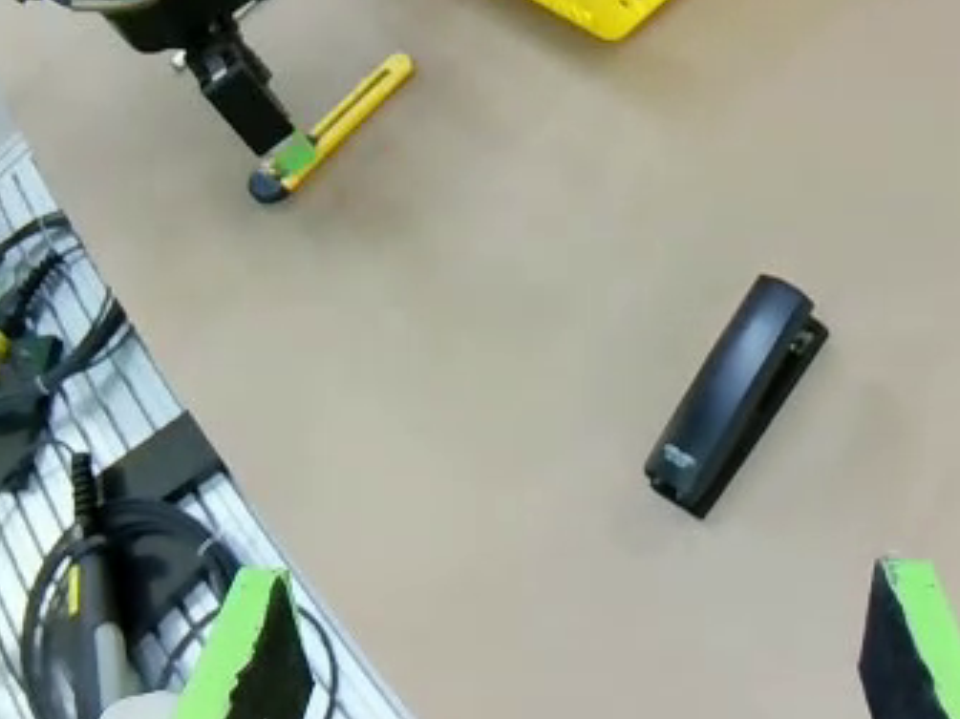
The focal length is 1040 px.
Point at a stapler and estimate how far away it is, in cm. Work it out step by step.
Position in the image: (737, 391)
Opposite edges: (671, 499), (802, 290)
Apparent size = sqrt((802 - 671)^2 + (499 - 290)^2) = 247 px
True size ≈ 11.7 cm
Depth = focal length * true size / apparent size = 1040 * 11.7 / 247 = 49.3 cm
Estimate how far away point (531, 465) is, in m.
0.541
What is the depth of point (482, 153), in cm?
66.4
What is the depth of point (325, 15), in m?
0.786
